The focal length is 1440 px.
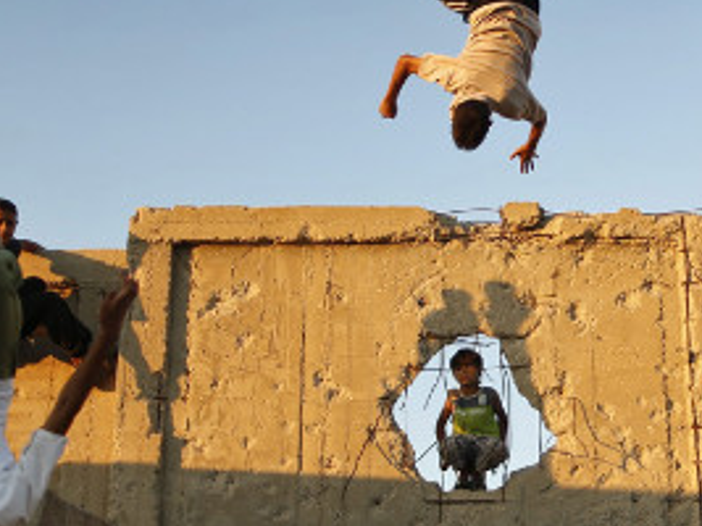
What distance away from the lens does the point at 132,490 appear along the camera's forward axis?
331 inches

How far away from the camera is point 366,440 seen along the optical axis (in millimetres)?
8515

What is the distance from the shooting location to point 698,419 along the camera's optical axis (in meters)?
8.42

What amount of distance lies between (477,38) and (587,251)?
1.51 metres

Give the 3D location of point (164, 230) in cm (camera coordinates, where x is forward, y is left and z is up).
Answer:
(887, 113, 20)

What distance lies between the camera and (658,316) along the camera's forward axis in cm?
864

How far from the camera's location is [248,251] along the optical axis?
29.2ft

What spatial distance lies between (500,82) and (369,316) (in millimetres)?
1670

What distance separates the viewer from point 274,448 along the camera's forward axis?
855cm

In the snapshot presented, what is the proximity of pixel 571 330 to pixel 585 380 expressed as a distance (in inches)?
12.4

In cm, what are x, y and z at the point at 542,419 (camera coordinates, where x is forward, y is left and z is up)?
(850, -114, -93)

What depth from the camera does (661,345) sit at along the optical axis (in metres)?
8.59

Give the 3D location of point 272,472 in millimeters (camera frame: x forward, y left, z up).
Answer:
(8498, 454, -1219)

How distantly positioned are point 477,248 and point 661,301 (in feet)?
3.85

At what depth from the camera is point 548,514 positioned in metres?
8.35

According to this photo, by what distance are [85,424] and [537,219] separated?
2964 mm

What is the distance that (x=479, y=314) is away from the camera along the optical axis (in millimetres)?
8679

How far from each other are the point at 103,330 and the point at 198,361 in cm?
442
